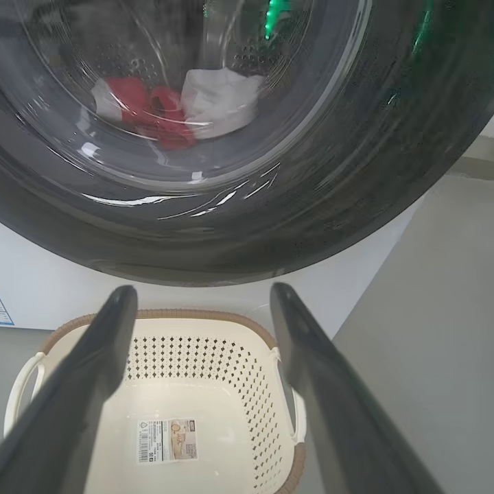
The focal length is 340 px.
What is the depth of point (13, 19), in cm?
29.3
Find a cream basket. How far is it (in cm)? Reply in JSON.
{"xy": [201, 374], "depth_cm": 49.3}
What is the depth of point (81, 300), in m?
0.471
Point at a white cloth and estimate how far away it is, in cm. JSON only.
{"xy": [219, 93], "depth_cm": 37.0}
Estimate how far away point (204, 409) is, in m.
0.468
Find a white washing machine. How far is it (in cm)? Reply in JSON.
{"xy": [61, 204], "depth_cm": 32.3}
